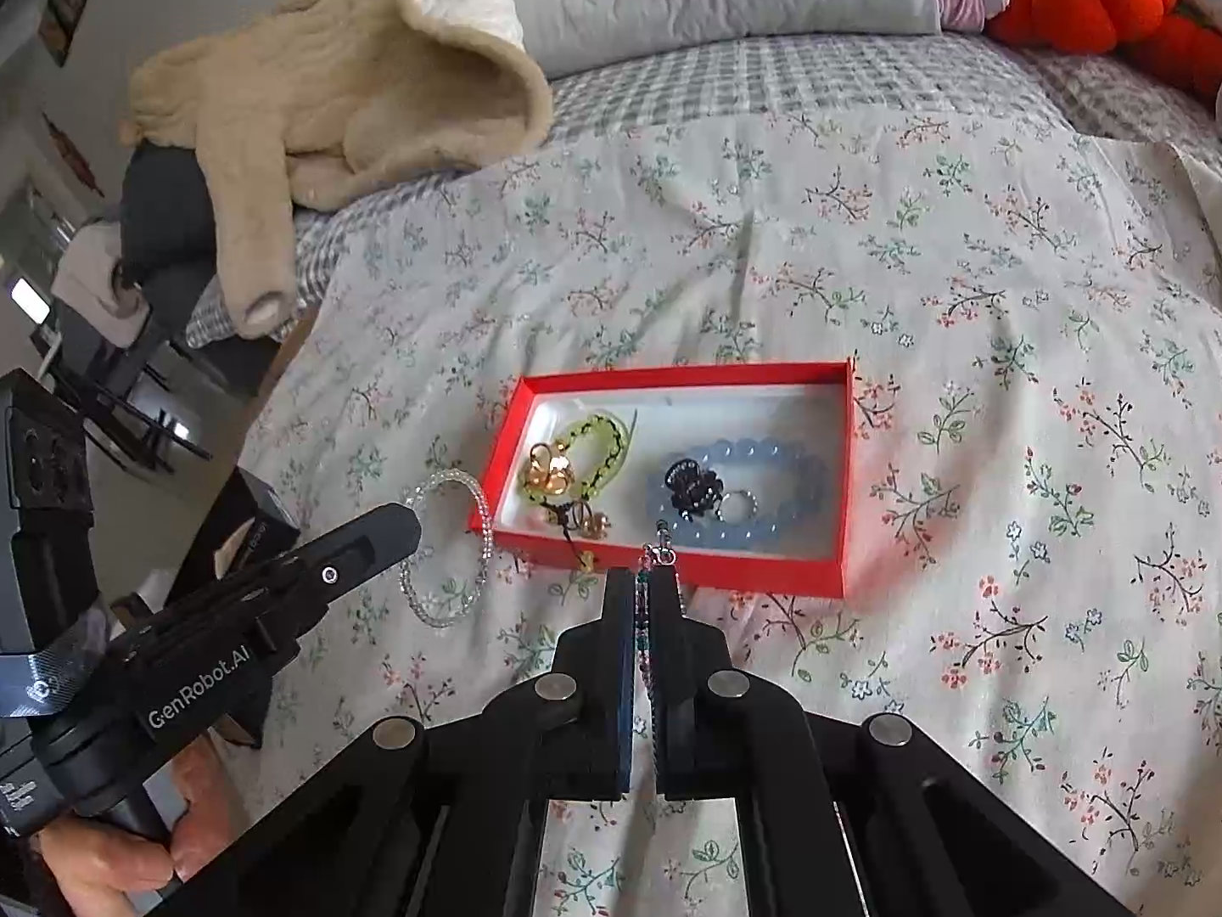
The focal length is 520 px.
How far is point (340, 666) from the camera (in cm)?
29.1
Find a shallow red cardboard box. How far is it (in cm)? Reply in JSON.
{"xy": [722, 571], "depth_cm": 21.8}
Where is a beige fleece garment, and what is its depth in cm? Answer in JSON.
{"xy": [350, 92], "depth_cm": 69.0}
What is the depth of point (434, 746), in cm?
6.8
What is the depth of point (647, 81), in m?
0.515
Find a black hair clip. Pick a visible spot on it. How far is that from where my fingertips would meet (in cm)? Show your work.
Where the fingertips would meet: at (647, 593), depth ≈ 12.9 cm
Black hair clip: at (698, 486), depth ≈ 22.2 cm
Ahead = object depth − fingertip depth = 22.2 − 12.9 = 9.3 cm
Right of the fingertips ≈ 2.2 cm
Down from the fingertips ≈ -2.1 cm
Total distance = √(ahead² + right² + down²) = √(9.3² + 2.2² + (-2.1)²) = 9.8 cm
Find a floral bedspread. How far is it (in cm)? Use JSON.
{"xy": [1005, 357], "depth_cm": 24.3}
